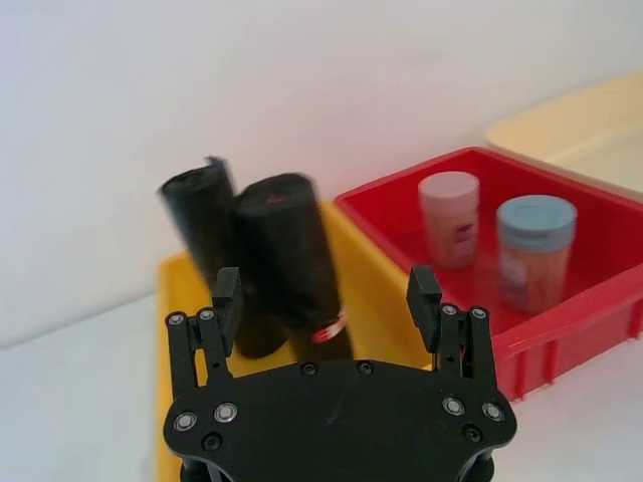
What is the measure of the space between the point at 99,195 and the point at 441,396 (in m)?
0.403

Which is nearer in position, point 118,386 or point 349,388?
point 349,388

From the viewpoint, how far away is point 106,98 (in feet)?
1.219

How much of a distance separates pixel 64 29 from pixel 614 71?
0.704m

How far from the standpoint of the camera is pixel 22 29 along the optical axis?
32.7cm

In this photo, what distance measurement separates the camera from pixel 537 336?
0.228 meters

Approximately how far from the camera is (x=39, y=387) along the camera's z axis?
37.0 cm

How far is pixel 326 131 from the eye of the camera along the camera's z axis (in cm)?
46.4

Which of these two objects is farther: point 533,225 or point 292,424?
point 533,225

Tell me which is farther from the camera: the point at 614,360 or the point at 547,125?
the point at 547,125

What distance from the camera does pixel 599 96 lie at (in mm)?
529

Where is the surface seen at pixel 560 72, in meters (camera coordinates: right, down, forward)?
(0.337, -0.239, 0.550)

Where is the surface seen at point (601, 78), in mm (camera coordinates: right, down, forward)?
(415, -242, 578)

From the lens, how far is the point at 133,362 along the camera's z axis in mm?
383

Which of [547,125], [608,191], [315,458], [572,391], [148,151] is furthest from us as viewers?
[547,125]

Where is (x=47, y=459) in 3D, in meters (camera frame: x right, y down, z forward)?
(-0.211, 0.168, 0.303)

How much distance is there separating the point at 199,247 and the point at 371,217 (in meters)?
0.233

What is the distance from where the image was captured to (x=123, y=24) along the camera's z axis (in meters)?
0.353

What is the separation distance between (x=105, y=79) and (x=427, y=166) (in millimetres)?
342

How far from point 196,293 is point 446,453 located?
34.1cm

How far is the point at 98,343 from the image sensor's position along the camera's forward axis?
41.3cm

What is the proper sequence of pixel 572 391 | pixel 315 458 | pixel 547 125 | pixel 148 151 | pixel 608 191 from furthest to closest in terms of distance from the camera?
pixel 547 125 → pixel 148 151 → pixel 608 191 → pixel 572 391 → pixel 315 458
